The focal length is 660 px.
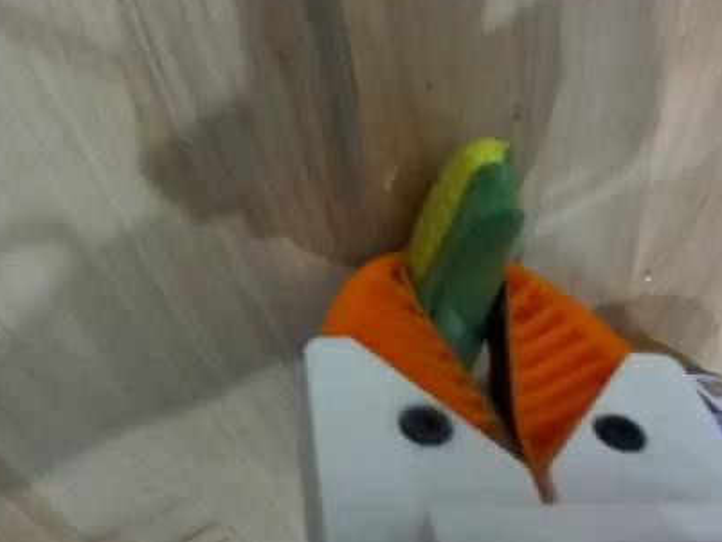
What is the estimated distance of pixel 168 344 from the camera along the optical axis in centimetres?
18.8

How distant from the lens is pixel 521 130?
0.191 m

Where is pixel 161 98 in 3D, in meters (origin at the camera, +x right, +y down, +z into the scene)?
(-0.046, -0.040, 0.146)

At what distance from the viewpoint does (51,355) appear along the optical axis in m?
0.175

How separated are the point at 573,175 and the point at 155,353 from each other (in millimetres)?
138

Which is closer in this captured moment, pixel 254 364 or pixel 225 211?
pixel 225 211

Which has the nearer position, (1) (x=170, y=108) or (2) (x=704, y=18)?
(1) (x=170, y=108)

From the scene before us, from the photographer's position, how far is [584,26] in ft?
0.590

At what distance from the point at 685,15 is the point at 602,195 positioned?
0.181 ft

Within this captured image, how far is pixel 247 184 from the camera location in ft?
0.547

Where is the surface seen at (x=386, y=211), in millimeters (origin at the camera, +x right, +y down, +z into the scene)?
(7, -17, 189)

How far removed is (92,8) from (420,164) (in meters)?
0.092

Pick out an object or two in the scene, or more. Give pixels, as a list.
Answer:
- green vegetable (469, 272)

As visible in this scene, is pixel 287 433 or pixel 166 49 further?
pixel 287 433

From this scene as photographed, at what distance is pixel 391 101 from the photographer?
0.555 feet

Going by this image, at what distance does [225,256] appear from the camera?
0.178 metres

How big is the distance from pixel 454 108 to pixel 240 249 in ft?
0.225

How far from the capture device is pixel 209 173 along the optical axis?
6.34 inches
